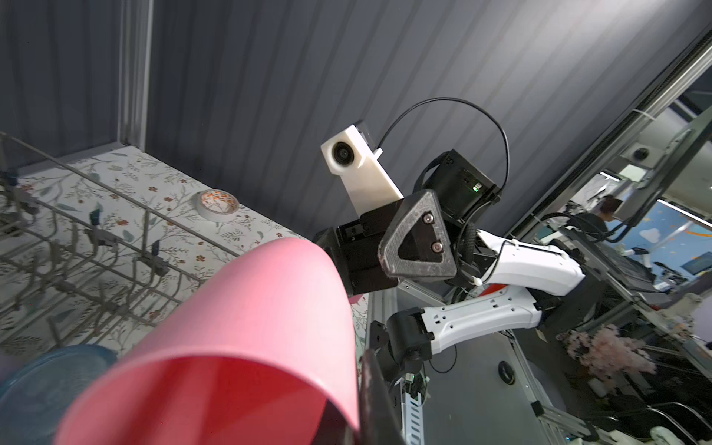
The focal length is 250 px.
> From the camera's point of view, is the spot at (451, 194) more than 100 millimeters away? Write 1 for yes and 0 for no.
1
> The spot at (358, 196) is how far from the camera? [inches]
9.3 inches.
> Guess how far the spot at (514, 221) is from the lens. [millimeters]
675 millimeters.
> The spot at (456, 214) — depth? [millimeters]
272 millimeters.
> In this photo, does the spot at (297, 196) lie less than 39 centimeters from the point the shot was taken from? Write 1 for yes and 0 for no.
0
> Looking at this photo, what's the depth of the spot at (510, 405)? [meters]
0.624 meters.
